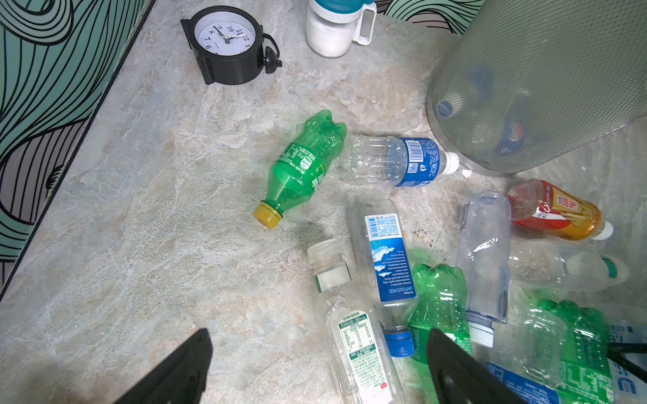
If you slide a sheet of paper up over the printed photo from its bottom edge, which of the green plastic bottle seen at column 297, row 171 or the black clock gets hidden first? the green plastic bottle
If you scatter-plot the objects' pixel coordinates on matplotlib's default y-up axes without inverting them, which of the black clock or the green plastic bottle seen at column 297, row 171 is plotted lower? the black clock
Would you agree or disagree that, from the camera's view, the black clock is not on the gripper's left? disagree
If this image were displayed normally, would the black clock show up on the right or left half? left
